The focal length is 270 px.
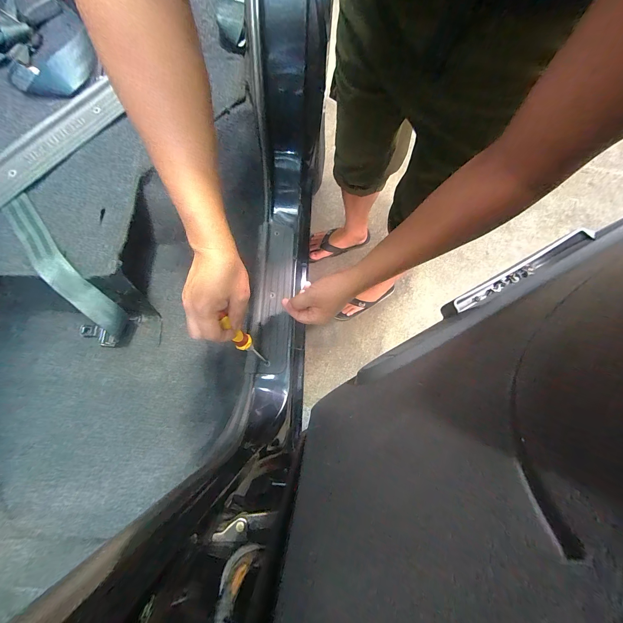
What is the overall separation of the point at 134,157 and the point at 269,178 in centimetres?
25.7

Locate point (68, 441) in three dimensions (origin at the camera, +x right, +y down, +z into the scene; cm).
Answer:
(-48.4, 25.9, 54.5)

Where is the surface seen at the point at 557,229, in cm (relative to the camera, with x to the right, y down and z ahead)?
(102.6, -34.3, 114.1)

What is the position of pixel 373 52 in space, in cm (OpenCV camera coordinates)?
(10.0, -42.1, 44.4)

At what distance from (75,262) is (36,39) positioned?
502 mm

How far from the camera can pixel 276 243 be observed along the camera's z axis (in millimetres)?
617

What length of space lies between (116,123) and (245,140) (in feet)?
0.76

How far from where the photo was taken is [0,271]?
0.46 m

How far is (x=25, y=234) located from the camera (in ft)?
1.52

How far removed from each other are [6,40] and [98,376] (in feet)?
2.25

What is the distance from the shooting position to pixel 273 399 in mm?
540

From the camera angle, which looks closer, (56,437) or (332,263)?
(56,437)

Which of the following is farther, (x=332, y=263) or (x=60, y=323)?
(x=332, y=263)

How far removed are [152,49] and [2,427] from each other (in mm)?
725

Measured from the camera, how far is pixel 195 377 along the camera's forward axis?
1.890ft

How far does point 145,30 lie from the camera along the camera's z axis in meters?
0.23

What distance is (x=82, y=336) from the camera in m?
0.59

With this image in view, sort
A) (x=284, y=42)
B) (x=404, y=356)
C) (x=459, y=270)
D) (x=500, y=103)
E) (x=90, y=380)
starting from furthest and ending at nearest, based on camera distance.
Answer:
(x=459, y=270) → (x=90, y=380) → (x=284, y=42) → (x=500, y=103) → (x=404, y=356)

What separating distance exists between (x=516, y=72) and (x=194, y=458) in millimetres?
787

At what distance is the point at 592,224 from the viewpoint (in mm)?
1119

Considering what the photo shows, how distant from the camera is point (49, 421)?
55.3 cm

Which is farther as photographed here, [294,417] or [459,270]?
[459,270]

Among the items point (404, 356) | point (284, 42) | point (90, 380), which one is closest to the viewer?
point (404, 356)
